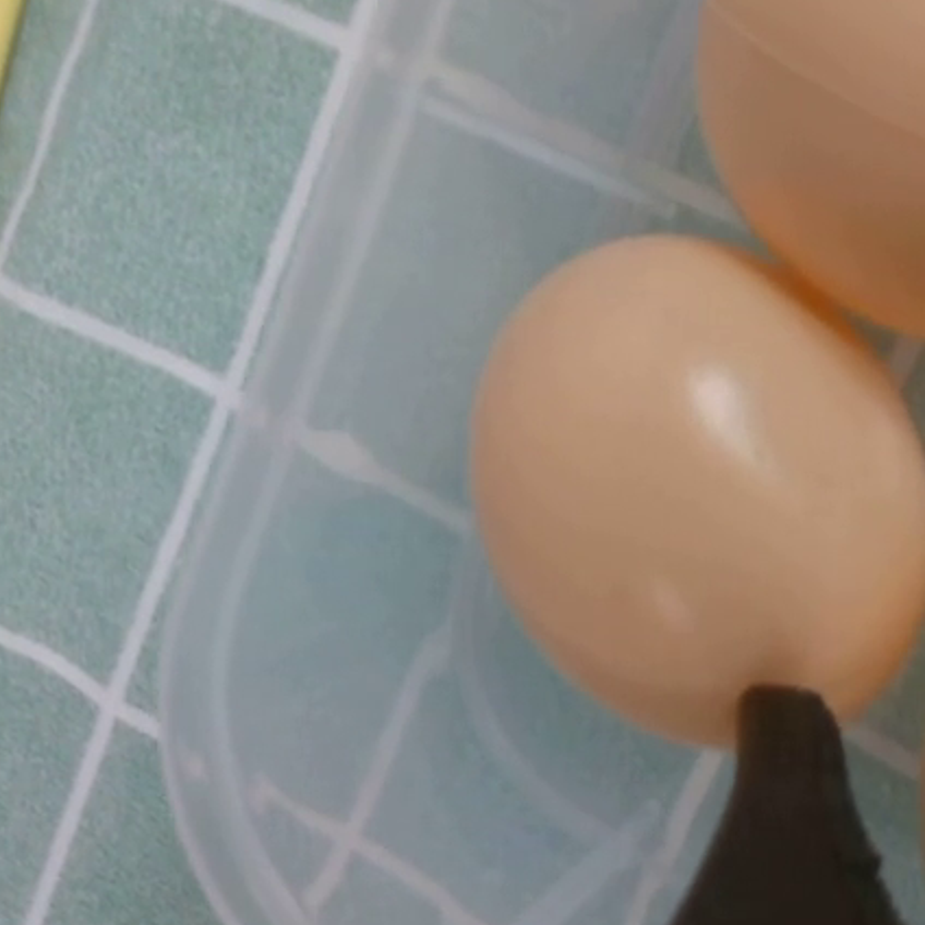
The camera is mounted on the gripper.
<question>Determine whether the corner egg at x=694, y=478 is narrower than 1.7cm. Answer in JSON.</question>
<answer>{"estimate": false}</answer>
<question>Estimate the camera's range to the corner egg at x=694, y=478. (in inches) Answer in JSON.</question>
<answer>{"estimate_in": 5}</answer>
